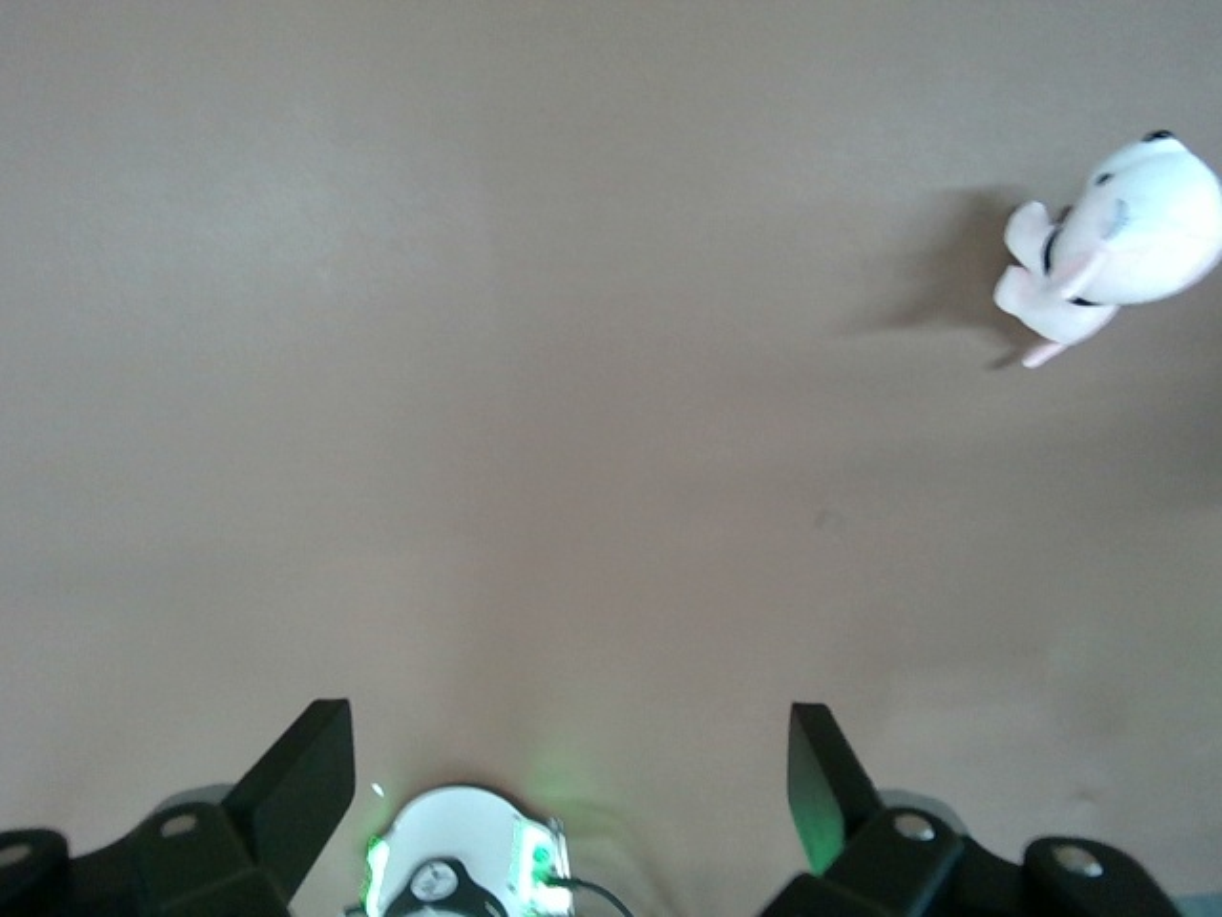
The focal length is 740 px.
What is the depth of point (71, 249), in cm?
60.7
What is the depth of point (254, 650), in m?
0.707
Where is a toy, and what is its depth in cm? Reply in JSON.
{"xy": [1138, 237], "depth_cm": 49.3}
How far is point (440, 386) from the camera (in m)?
0.653
